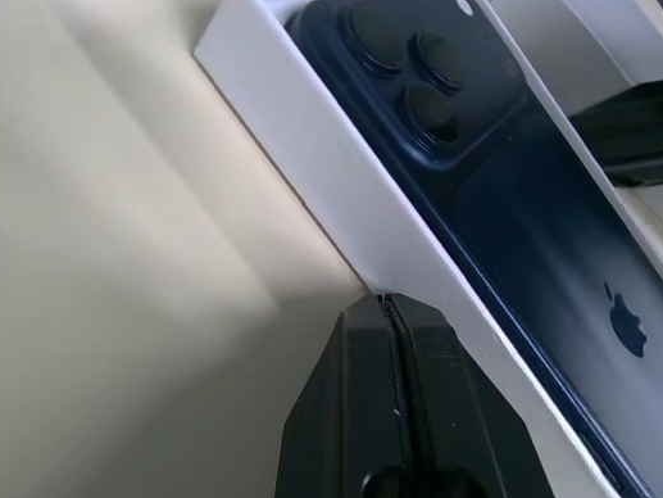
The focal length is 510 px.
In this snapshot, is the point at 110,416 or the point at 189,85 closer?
the point at 110,416

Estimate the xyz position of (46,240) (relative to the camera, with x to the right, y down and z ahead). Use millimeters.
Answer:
(-42, -1, 75)

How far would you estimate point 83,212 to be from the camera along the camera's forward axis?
8.0 centimetres

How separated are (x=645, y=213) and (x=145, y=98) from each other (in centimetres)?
22.6

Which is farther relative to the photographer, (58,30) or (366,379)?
(58,30)

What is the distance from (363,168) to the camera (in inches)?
3.59

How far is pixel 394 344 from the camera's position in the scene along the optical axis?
0.234 feet

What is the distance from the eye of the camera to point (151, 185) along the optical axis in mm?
88

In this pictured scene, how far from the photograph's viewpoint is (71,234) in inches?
3.04

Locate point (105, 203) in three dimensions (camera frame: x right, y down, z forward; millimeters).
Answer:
(-37, -7, 83)

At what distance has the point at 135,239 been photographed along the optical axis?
8.3 centimetres

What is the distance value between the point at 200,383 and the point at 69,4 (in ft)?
0.239

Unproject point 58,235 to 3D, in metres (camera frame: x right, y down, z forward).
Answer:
(-0.041, -0.002, 0.076)

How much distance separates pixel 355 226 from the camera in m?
0.098

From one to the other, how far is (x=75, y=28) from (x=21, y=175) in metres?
0.033

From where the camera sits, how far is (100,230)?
3.16 inches

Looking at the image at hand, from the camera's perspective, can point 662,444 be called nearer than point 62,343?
No

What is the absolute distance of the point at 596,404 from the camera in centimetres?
9.6

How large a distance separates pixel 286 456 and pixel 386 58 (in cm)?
7.4

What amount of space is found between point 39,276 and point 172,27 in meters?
0.061
